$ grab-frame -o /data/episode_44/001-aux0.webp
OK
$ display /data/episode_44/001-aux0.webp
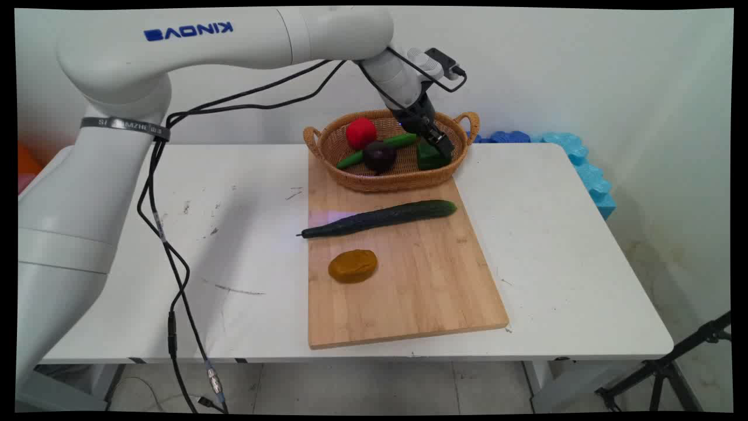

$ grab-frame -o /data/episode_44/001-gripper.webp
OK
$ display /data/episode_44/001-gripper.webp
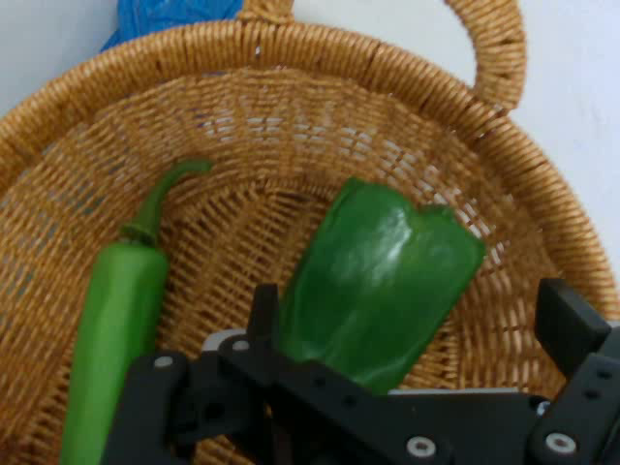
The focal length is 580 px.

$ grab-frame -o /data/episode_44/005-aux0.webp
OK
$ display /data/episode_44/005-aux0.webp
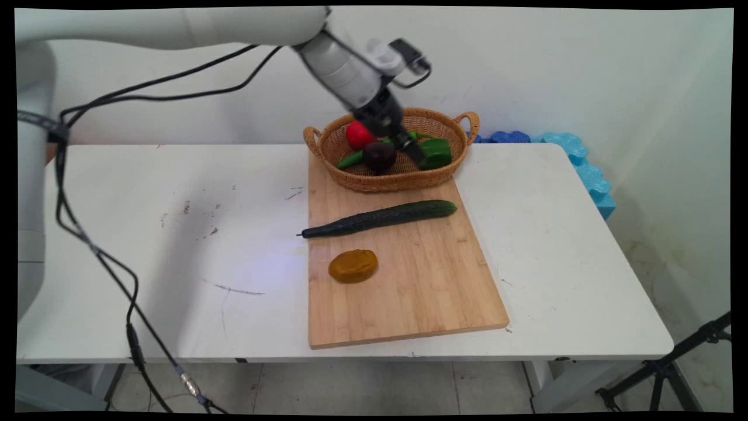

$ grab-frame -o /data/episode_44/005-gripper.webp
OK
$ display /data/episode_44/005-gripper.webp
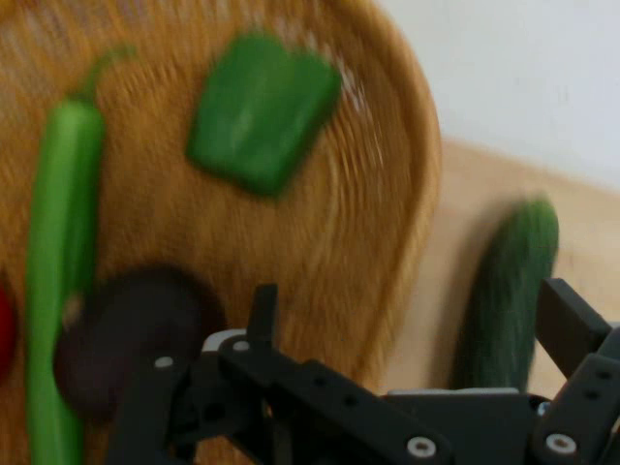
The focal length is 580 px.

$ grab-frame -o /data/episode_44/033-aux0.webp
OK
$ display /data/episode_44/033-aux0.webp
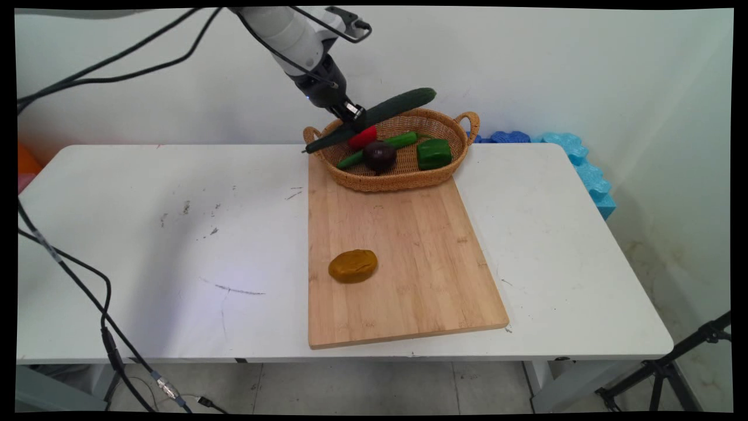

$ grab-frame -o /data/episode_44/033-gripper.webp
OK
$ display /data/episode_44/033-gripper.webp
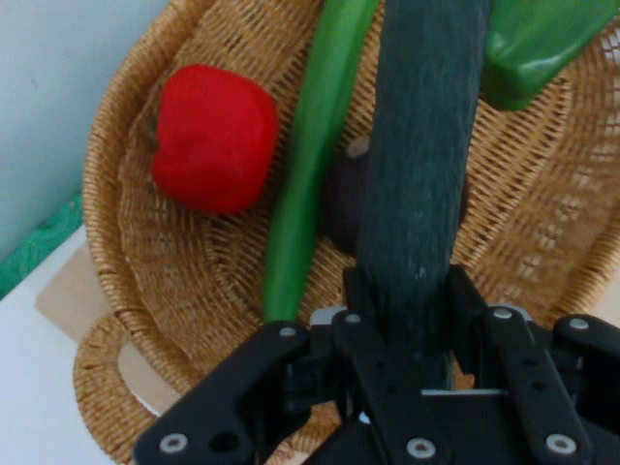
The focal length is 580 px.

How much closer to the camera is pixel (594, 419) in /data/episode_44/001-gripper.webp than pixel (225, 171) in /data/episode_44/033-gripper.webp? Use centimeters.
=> 22.4 cm.
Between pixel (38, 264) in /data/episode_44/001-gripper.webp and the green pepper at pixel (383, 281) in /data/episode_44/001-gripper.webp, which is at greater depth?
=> Pixel (38, 264) in /data/episode_44/001-gripper.webp.
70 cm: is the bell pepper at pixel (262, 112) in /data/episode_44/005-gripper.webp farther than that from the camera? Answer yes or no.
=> No.
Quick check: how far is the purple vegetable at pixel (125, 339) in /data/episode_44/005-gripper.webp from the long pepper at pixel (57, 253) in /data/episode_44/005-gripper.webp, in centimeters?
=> 8.4 cm.
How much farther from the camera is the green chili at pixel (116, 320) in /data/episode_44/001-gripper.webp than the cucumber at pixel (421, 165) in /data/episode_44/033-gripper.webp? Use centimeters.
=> 7.1 cm.
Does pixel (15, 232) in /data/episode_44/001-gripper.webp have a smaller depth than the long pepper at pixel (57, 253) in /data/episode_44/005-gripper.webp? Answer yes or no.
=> Yes.
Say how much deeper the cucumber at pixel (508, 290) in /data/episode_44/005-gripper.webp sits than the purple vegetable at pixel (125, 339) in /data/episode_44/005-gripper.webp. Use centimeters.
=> 5.2 cm.
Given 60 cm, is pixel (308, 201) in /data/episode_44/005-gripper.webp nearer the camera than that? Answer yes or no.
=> Yes.
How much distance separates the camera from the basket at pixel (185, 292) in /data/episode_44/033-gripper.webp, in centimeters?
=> 34.8 cm.
